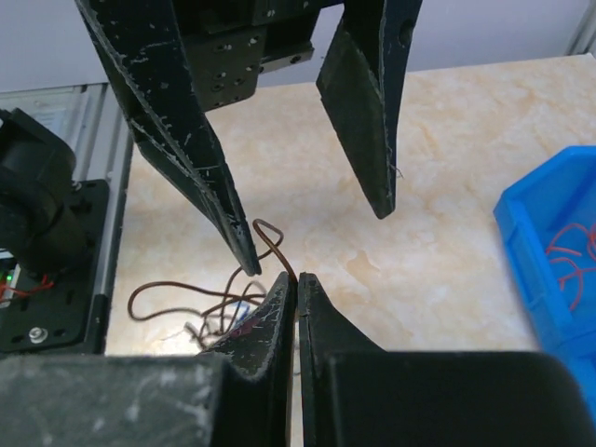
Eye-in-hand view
**Question:** Tell which is farther away: the surface at (128, 49) or the surface at (50, 93).
**Answer:** the surface at (50, 93)

**Question:** Tell which is farther away: the surface at (124, 177) or the surface at (517, 332).
**Answer:** the surface at (124, 177)

**Question:** Tell which is farther away: the surface at (104, 292) or the surface at (479, 186).
**Answer:** the surface at (479, 186)

**Question:** Give the depth of the surface at (44, 250) relative to the camera.
**Answer:** 36.0 centimeters

**Question:** distance the surface at (104, 292) and the surface at (44, 250)
**Answer:** 6.6 centimeters

